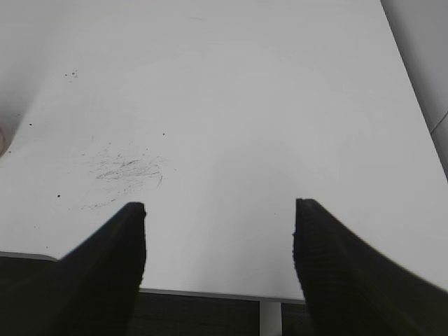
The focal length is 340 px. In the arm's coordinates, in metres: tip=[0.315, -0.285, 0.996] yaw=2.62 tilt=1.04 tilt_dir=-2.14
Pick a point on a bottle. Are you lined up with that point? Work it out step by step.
Bottle: pixel (2, 137)
Where the gripper would land if lowered vertically: (197, 331)
Error right in the picture ≈ -0.233 m
Error up in the picture ≈ 0.203 m
Picture right, in the arm's axes = (cos(yaw), sin(yaw)) = (cos(2.62), sin(2.62)) = (-0.867, 0.498)
Picture up, in the arm's axes = (-sin(yaw), cos(yaw)) = (-0.498, -0.867)
Move = error right · picture right + error up · picture up = -0.233 · (-0.867, 0.498) + 0.203 · (-0.498, -0.867) = (0.101, -0.292) m
Target = tip + move = (0.315, -0.285) + (0.101, -0.292) = (0.416, -0.577) m
Length of the move = √(0.101² + (-0.292)²) = 0.309 m
Lined up (within 0.02 m)? 0.309 ≥ 0.02, so no
